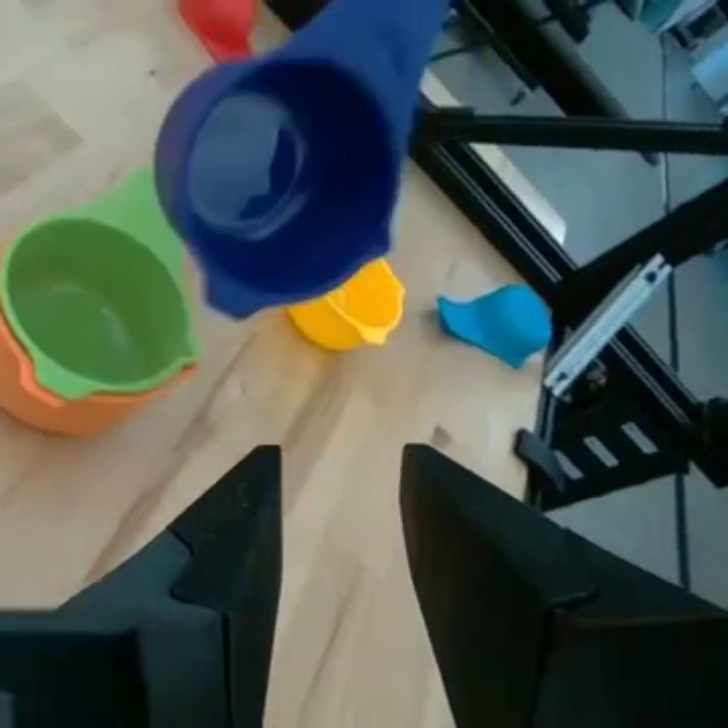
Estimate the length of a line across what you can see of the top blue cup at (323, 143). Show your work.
Actual size ~ 7.0 cm
Endpoints: (273, 53), (384, 253)
Size in the image = sqrt((384 - 273)**2 + (253 - 53)**2) = 229 px
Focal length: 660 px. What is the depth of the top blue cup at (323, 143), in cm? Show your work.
Distance from the camera = focal length * actual size / size in the image = 660 * 7.0 / 229 = 20.2 cm
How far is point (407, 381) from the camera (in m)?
0.45
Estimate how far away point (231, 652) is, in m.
0.06
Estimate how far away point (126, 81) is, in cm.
40.8
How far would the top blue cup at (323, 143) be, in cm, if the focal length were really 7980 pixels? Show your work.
Distance from the camera = focal length * actual size / size in the image = 7980 * 7.0 / 229 = 243.9 cm
